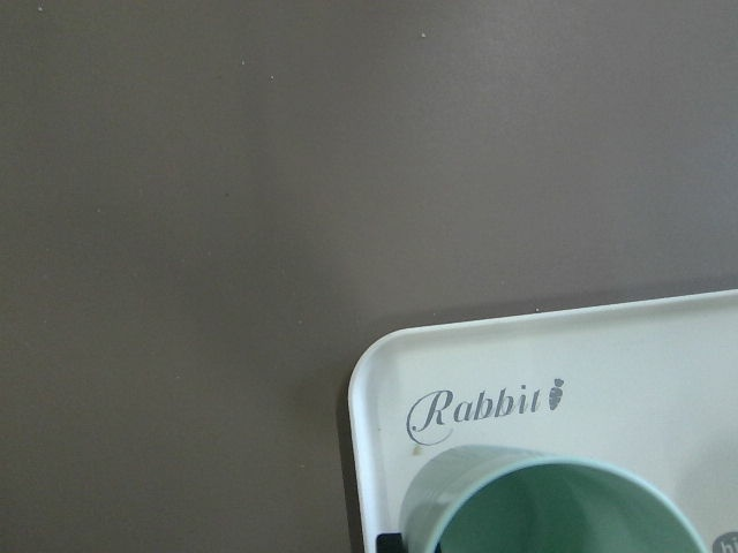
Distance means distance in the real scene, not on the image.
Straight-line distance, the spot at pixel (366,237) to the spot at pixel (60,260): 15.8cm.
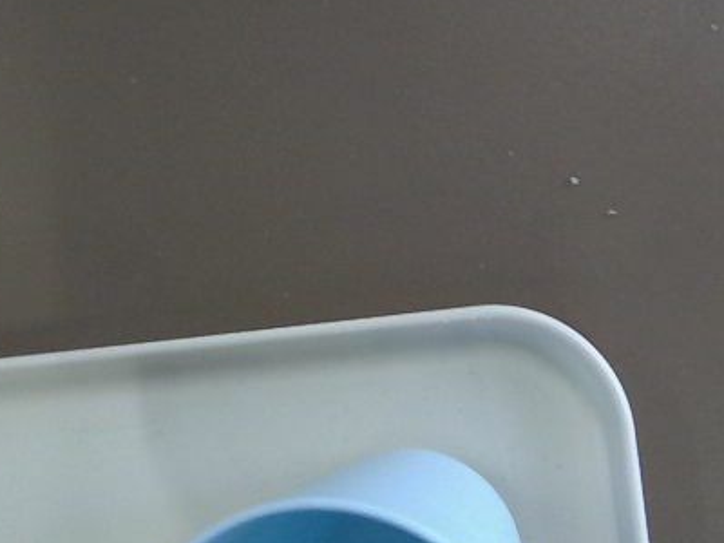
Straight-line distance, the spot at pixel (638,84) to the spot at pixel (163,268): 14.0cm.
